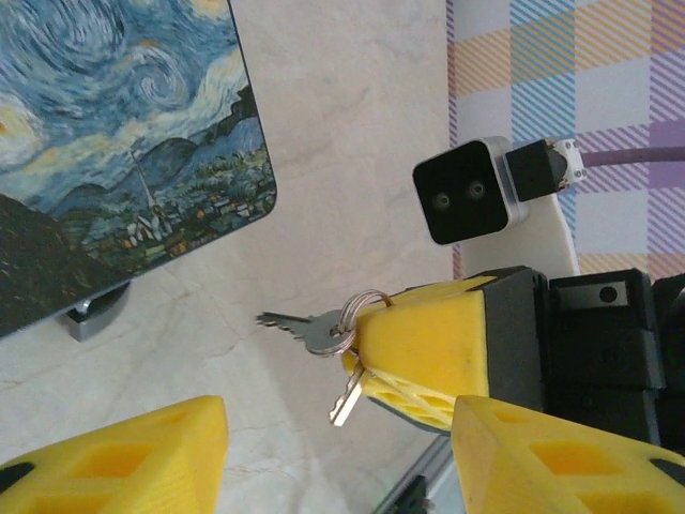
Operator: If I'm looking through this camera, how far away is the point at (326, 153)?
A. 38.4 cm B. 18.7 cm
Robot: A. 38.4 cm
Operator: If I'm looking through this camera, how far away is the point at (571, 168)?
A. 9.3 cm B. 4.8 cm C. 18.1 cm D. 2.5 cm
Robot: C. 18.1 cm
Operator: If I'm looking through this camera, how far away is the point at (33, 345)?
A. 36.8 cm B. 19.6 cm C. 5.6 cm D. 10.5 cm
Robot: B. 19.6 cm
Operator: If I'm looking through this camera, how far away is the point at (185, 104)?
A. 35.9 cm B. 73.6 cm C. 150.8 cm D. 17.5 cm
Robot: D. 17.5 cm
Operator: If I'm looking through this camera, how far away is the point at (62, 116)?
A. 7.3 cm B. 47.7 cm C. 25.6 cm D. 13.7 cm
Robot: D. 13.7 cm
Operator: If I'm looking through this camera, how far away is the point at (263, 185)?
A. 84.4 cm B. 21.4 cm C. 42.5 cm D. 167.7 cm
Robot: B. 21.4 cm
